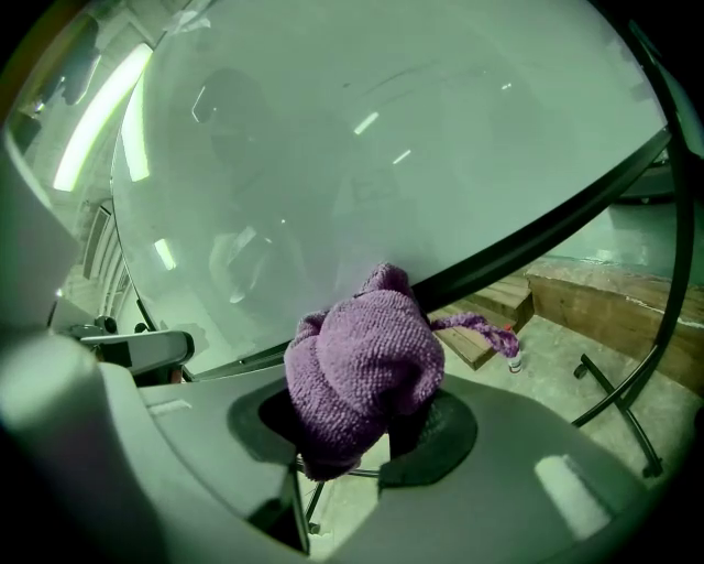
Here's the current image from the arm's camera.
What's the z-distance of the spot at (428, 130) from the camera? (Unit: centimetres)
9.7

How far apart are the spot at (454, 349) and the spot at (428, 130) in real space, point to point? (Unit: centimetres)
108.7

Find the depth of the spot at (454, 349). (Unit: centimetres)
86.3

